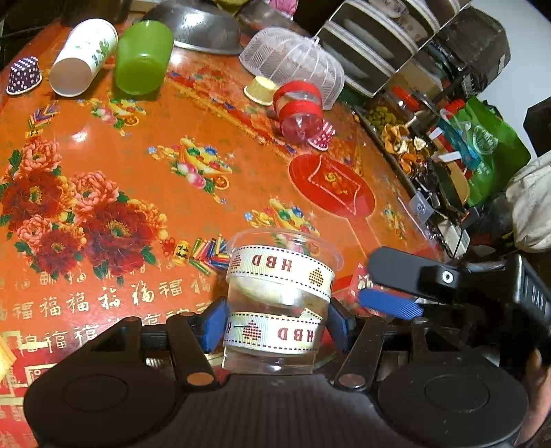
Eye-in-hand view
Q1. Please report the distance between the lens and the green cup. A rough figure will do. Don't use digits. If something is missing from the image, reply missing.
A1. eighteen centimetres

